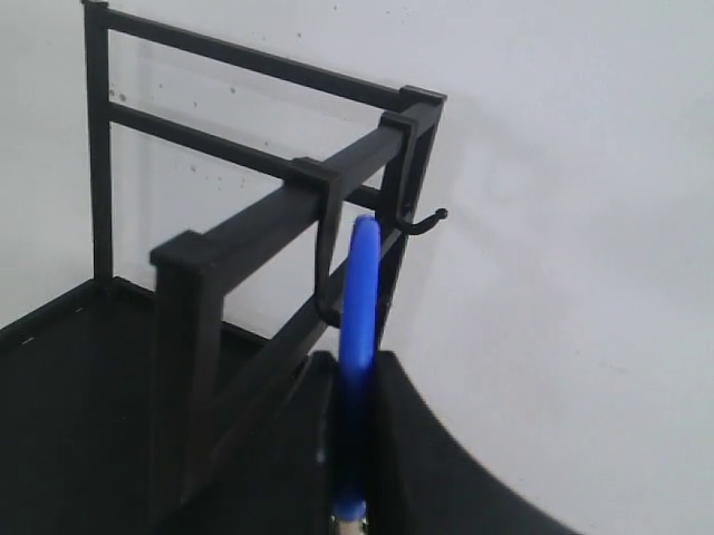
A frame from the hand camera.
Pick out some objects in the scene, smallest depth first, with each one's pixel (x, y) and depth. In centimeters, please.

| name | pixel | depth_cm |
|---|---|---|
| black metal hook | [311, 172] | 15.4 |
| black metal hook | [407, 126] | 23.0 |
| black metal rack | [125, 408] | 33.7 |

